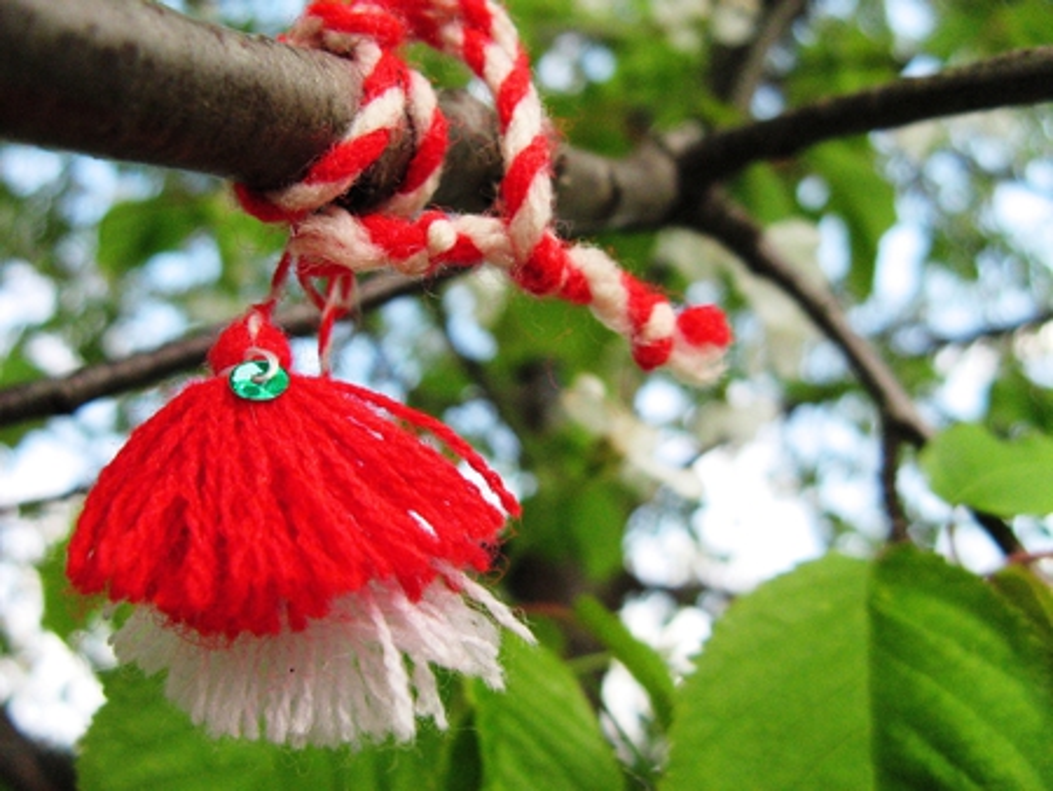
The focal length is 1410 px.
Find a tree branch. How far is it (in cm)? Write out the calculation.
Location: (850, 345)
Edge pixels: (710, 190), (1005, 551)
Span in pixels = √((1005 − 710)² + (551 − 190)²) = 466 px
Real span ≈ 7.7 cm
Depth = focal length × real span / span in pixels = 1410 × 7.7 / 466 = 23.3 cm
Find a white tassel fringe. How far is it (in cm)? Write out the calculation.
Location: (328, 663)
Edge pixels: (122, 658), (530, 640)
Span in pixels = √((530 − 122)² + (658 − 640)²) = 408 px
Real span ≈ 3.8 cm
Depth = focal length × real span / span in pixels = 1410 × 3.8 / 408 = 13.1 cm
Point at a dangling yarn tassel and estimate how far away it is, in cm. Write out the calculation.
Location: (298, 551)
Edge pixels: (120, 457), (499, 668)
Span in pixels = √((499 − 120)² + (668 − 457)²) = 434 px
Real span ≈ 4.0 cm
Depth = focal length × real span / span in pixels = 1410 × 4.0 / 434 = 13.0 cm
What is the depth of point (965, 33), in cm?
34.1
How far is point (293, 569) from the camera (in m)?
0.13
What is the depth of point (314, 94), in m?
0.13
